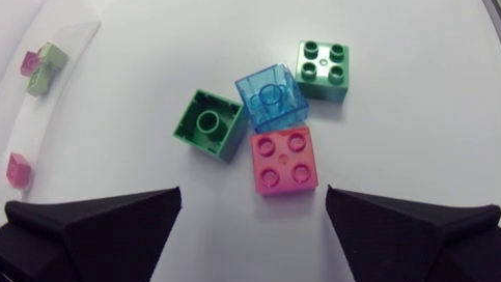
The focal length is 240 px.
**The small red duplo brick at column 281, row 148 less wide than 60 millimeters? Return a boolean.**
True

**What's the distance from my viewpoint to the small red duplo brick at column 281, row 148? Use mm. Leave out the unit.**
120

